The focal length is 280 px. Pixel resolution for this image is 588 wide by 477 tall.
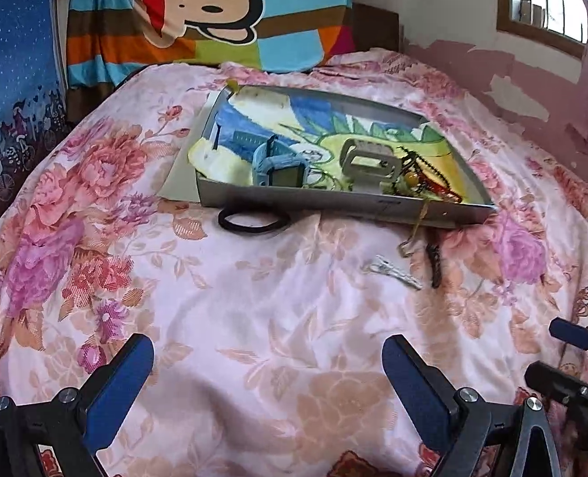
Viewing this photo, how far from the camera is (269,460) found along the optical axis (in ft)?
0.355

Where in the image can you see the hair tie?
(254,220)

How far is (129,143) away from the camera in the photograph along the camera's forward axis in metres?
0.308

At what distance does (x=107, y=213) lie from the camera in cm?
23.8

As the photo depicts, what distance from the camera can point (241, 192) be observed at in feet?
0.787

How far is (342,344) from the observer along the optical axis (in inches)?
6.80

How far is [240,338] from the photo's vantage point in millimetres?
169

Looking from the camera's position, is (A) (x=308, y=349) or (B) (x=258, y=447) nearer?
(B) (x=258, y=447)

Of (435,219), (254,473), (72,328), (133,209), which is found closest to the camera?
(254,473)

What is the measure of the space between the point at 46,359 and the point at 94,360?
41 mm

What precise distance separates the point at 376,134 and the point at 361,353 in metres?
0.348

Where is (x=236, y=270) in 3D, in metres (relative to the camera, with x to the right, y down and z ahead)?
(-0.045, 0.025, 0.210)

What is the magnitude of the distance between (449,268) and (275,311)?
17.6cm

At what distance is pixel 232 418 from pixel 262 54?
1.324 m

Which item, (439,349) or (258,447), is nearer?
(258,447)

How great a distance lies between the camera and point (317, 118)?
0.397m

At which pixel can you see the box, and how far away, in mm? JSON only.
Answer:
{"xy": [317, 207], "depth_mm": 259}

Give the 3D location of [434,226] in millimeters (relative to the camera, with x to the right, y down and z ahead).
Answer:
(167, -17, 296)

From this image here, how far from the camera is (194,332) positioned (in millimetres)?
160
